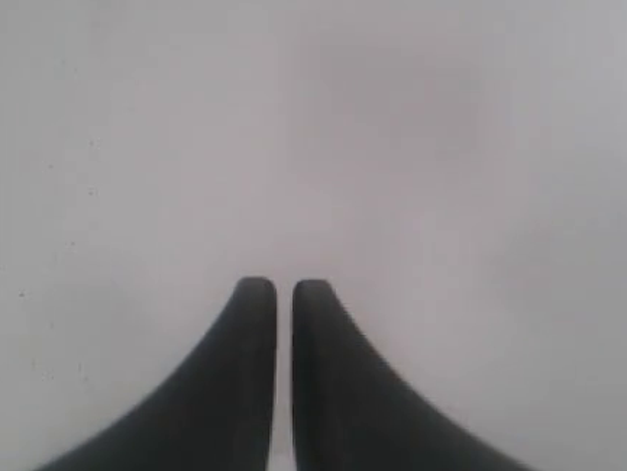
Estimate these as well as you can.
Give the depth of the surface at 80,334 relative to the camera. In centimeters, please. Roughly is fine. Digits only.
61
What depth does the camera see the surface at 18,176 at, in centimeters? Roughly is fine. Digits only.
59
Give me the direct distance from the surface at 223,389 to the surface at 18,176. In centimeters, please. Roughly is fine. Digits only.
56
please estimate depth for the surface at 223,389
In centimeters, please. Roughly is fine. Digits only.
8
